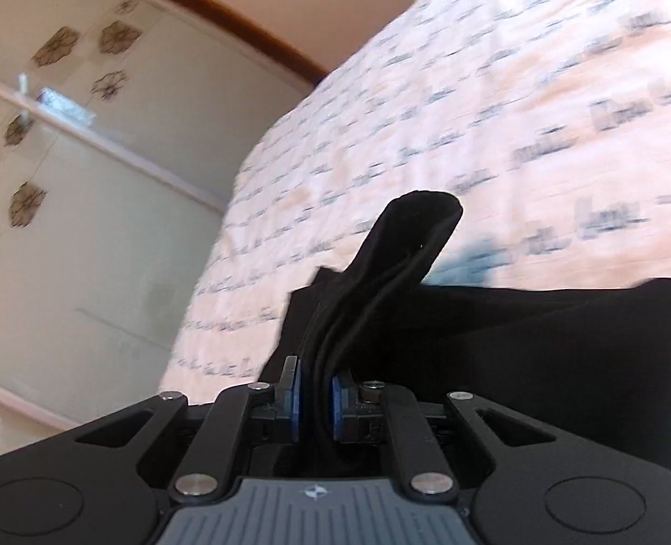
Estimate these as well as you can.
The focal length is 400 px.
Depth comparison of the quilt at pixel 534,74 and pixel 30,134: the farther is pixel 30,134.
Comparing how far pixel 154,179 and pixel 543,252 are from the camera, the farther is pixel 154,179.
Comparing pixel 530,69 with pixel 8,64, the nearer to the camera is pixel 530,69.
Pixel 398,113 sits 16.0 inches from the camera.
Pixel 104,182 appears at a camera distance of 39.4 inches.
